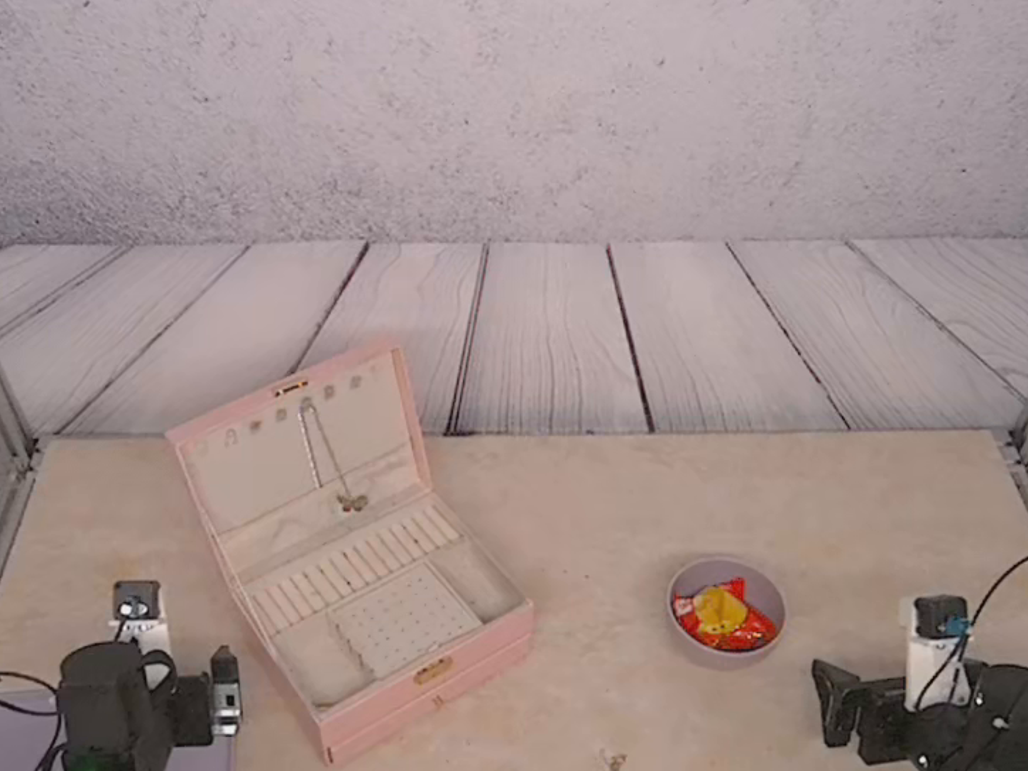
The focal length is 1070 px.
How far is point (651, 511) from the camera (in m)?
1.167
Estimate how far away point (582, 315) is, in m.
1.142
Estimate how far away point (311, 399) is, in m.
0.970
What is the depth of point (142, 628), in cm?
83.5
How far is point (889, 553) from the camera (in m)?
1.132
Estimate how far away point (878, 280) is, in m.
1.113
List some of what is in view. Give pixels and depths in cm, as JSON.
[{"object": "silver butterfly necklace", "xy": [308, 411], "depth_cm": 97.8}]
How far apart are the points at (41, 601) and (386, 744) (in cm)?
40.3
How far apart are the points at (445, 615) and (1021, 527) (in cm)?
64.6
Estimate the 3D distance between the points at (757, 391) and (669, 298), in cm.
17.4
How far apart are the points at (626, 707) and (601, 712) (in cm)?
2.5
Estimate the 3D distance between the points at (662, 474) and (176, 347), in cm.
55.8
